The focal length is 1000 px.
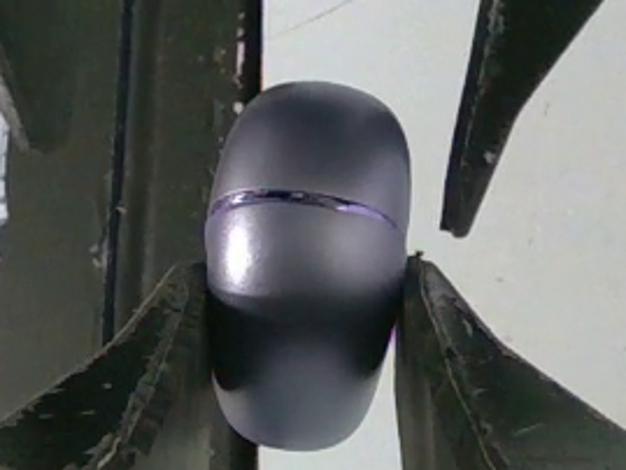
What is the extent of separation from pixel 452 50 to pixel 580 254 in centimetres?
10.1

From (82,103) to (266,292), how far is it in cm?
36.0

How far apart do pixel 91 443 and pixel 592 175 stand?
1.085 feet

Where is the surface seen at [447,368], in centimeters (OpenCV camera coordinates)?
(1.3, 1.3, 10.1)

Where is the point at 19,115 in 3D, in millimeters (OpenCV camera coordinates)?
(-53, -22, 181)

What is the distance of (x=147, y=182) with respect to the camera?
0.444 m

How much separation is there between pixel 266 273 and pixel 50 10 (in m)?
0.085

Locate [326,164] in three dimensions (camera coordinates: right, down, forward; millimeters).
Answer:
(2, -9, 128)

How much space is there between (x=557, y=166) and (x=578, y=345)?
70 millimetres

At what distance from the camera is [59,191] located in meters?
0.455

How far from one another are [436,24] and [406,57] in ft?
0.062

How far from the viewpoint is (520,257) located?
1.272 ft

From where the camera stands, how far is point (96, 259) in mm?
440

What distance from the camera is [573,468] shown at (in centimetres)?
7.7

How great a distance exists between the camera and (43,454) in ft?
0.262

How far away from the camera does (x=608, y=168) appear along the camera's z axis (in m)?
0.385

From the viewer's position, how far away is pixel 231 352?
0.429 ft

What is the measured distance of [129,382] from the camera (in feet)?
0.320
